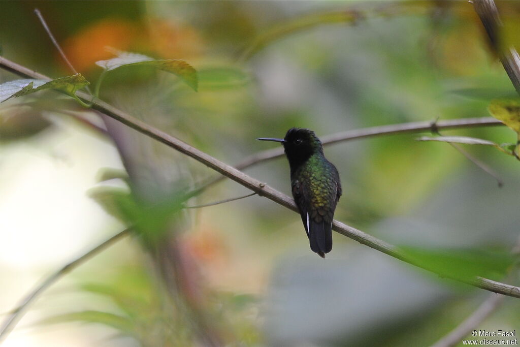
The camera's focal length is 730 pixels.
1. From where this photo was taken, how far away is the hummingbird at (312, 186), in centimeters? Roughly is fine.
36 centimeters
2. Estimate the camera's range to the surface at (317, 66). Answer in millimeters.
521 millimeters
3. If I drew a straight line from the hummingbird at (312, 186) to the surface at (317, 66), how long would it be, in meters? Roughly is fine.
0.18 meters
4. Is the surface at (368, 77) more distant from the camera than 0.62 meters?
no
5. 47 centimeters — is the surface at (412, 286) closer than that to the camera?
yes
